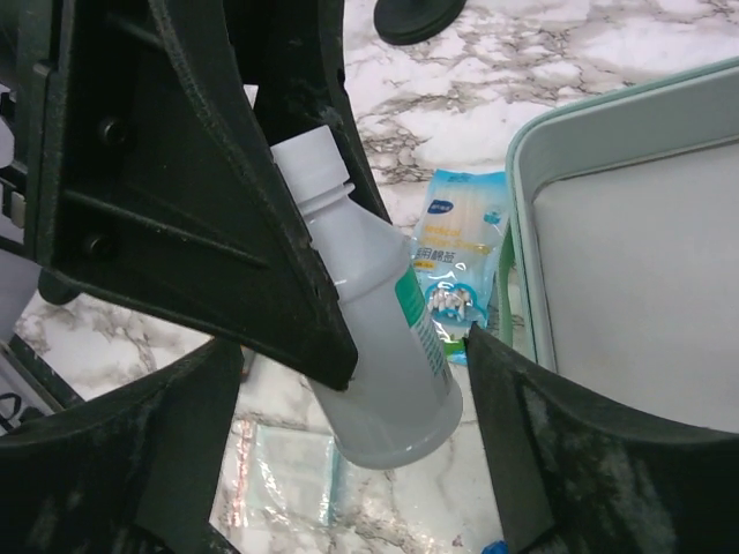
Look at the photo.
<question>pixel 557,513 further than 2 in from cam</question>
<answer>Yep.</answer>
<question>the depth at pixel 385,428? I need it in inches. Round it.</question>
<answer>Around 5 in.</answer>
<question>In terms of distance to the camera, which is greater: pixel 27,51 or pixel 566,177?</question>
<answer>That's pixel 566,177.</answer>
